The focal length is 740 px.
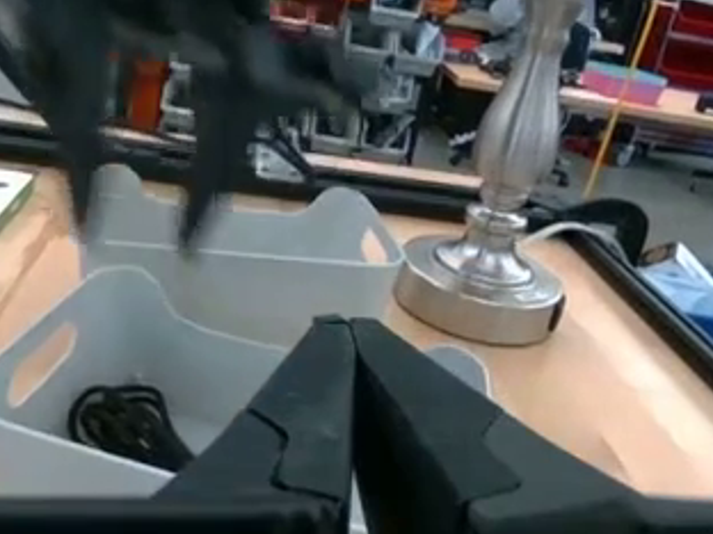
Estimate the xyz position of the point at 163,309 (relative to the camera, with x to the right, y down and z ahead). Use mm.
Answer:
(-100, 22, 375)

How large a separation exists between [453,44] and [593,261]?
6.667ft

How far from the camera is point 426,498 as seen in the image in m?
0.068

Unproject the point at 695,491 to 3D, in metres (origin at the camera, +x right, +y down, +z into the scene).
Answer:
(0.185, 0.124, 0.441)

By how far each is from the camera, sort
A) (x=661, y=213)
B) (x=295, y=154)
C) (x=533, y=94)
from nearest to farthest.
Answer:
(x=533, y=94), (x=295, y=154), (x=661, y=213)

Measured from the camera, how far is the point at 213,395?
1.299ft

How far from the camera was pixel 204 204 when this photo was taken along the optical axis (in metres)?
0.279

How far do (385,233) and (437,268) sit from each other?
9.2cm

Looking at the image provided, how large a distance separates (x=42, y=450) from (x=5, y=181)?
1.428 ft

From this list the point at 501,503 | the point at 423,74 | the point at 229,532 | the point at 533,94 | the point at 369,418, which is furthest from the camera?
the point at 423,74

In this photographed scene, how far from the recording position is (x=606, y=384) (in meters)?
0.530

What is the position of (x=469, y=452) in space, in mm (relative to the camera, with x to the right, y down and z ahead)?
(10, 16, 67)

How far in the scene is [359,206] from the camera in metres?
0.538

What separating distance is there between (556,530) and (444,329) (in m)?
0.515

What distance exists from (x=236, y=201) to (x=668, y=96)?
7.127ft

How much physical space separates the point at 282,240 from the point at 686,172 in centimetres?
449.9

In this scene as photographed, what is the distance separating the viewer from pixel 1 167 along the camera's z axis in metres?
0.670

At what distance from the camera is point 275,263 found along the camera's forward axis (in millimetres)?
417

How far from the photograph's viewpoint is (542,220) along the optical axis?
2.563 ft

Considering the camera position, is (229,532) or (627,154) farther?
(627,154)

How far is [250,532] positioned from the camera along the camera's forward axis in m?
0.035

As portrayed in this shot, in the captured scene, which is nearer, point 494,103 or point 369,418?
point 369,418

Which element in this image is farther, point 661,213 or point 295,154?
point 661,213
